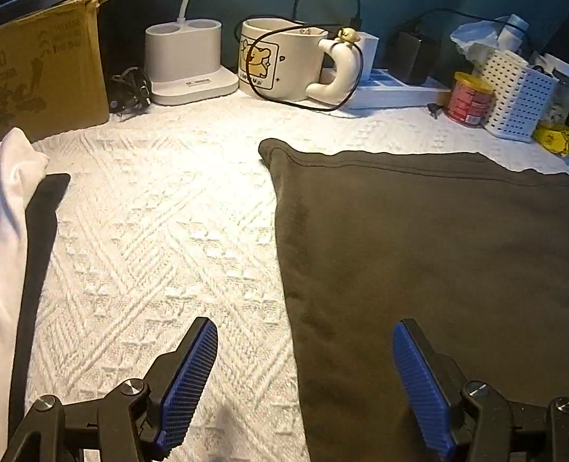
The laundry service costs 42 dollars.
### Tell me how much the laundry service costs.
The laundry service costs 42 dollars.

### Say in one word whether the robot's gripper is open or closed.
Open

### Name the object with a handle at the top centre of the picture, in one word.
Mug

### What's the z-distance of the white bedspread @ (161, 231) from the camera, in m?
0.191

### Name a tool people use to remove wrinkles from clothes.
A clothes iron

### Depth estimate for the dark brown garment @ (465, 262), please. [m]
0.193

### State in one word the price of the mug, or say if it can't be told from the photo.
Unknown

